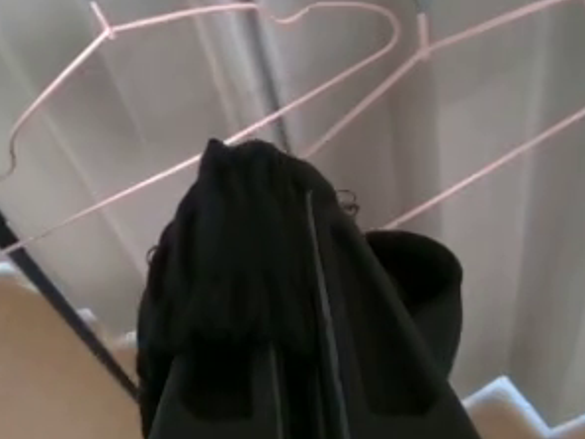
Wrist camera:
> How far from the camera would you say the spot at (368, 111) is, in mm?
761 mm
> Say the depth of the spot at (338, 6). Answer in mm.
661 mm
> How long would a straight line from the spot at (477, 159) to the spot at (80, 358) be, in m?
1.232 m
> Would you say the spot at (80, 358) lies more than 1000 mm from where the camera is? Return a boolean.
true
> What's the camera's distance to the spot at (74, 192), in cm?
109.8 cm
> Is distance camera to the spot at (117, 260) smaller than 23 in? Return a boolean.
false
